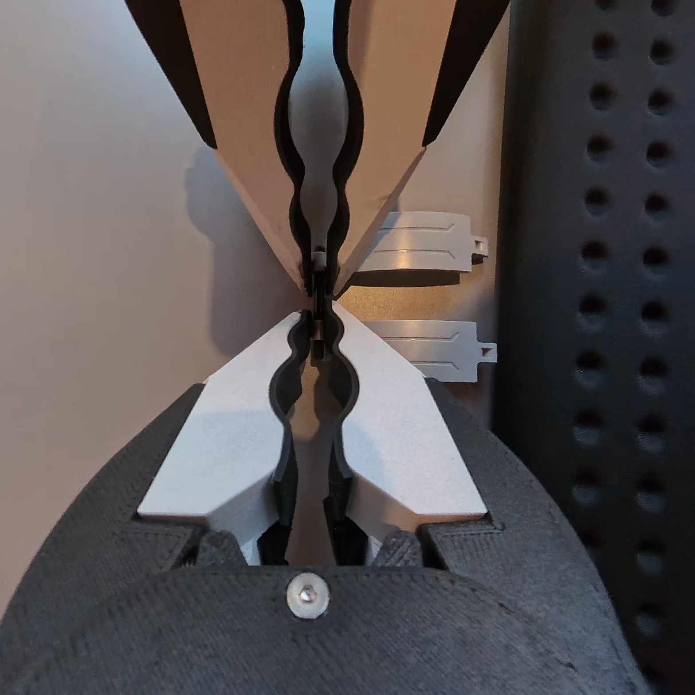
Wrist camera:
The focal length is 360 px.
est. distance the black studded mat at pixel (x=629, y=289) to the spot at (x=529, y=146) - 7.0 centimetres
real distance the spot at (x=654, y=315) to the spot at (x=145, y=249) - 21.0 centimetres
camera depth of the spot at (x=643, y=589) - 13.9 centimetres
dist the spot at (x=503, y=362) to the spot at (x=672, y=159) - 10.2 centimetres
